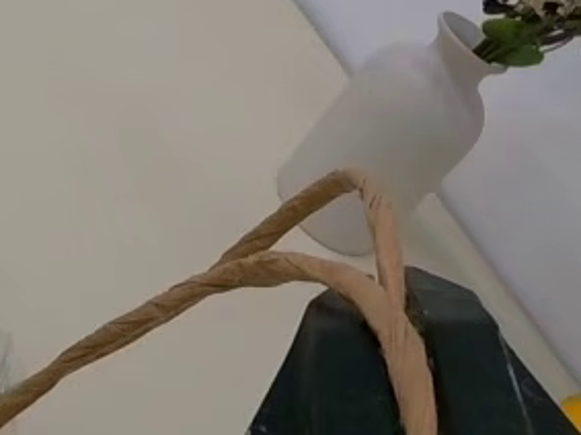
Could you tell me how far apart pixel (389, 130) and pixel (469, 353) really are? A rough figure will do.
=> That's roughly 37 cm.
Which object lies further away from the lens, pixel (428, 91) or pixel (446, 397)?
=> Looks like pixel (428, 91).
What distance is pixel (440, 310) from the camera at? A rough figure will do.
=> The depth is 8 cm.
How far does pixel (489, 374) lie from the point of view of this shot? A rough figure will do.
=> Somewhere near 7 cm.
